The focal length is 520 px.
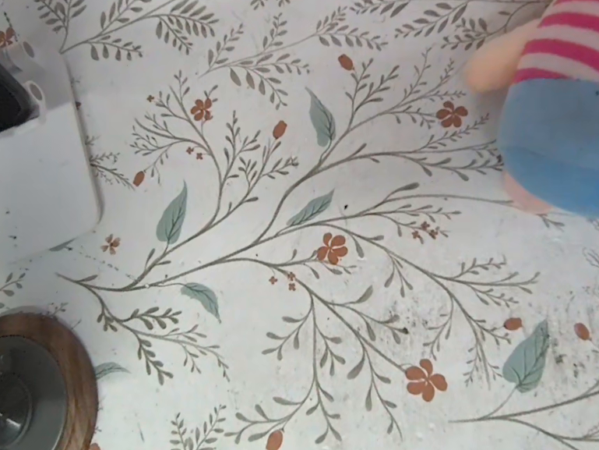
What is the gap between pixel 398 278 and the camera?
26.3 centimetres

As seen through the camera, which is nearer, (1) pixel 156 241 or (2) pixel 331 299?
(2) pixel 331 299

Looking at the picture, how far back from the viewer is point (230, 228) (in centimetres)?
28.4

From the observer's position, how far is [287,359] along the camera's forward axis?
26.8cm

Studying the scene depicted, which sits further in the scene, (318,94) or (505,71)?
(318,94)

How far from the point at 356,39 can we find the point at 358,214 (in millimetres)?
92

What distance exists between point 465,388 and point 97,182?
0.22m

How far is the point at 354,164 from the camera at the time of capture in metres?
0.28

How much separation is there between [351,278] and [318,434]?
0.07 m

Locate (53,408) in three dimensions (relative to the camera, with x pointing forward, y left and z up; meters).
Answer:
(0.277, 0.127, -0.088)

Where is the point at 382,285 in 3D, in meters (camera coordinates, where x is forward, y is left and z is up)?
(0.264, -0.042, -0.028)

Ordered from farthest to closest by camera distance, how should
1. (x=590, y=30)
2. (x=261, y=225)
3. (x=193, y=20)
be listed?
(x=193, y=20) > (x=261, y=225) > (x=590, y=30)

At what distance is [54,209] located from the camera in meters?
0.30

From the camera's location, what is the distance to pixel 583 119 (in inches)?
7.58

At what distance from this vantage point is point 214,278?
0.925 ft

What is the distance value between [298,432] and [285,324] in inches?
1.96

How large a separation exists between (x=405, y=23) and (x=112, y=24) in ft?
0.57

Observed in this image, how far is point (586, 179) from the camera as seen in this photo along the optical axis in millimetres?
199

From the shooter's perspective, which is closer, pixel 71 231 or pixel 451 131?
pixel 451 131

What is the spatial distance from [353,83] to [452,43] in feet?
0.18

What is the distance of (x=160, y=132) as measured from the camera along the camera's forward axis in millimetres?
302

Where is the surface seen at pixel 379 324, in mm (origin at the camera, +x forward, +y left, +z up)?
(261, -40, -46)

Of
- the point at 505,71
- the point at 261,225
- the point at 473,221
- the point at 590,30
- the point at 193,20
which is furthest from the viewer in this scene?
the point at 193,20
